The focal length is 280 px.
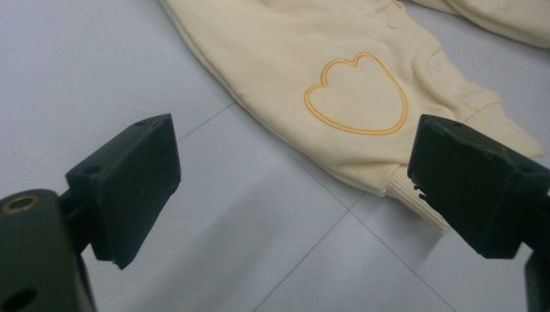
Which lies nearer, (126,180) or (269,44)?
(126,180)

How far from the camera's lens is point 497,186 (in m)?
0.065

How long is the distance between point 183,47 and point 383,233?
17.2cm

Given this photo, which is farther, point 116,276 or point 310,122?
point 310,122

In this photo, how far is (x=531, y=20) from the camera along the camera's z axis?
207mm

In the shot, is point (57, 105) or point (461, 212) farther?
point (57, 105)

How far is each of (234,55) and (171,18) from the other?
0.065 metres

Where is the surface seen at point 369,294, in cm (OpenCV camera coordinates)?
(4.4, 6.5, 13.1)

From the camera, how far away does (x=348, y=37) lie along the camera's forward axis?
189 millimetres

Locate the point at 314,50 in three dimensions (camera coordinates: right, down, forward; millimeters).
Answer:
(26, -69, 183)

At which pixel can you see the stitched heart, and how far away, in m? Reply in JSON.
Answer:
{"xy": [357, 98], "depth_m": 0.166}

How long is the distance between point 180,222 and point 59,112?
4.05 inches

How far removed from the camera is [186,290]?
5.02 inches

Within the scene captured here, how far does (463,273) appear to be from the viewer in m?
0.137

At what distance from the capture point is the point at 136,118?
0.546 feet

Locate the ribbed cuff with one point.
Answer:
(415, 198)

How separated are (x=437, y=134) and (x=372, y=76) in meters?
0.103

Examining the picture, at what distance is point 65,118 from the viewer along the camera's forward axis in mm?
164

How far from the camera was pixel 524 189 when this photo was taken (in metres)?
0.061
